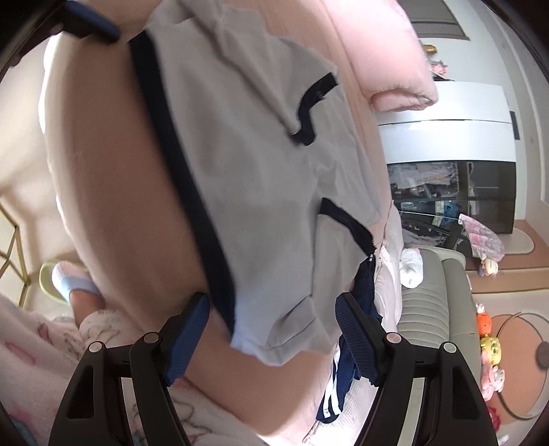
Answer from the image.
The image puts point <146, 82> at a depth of 8 centimetres.
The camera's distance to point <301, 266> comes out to 17 centimetres.
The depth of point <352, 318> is 9 centimetres.
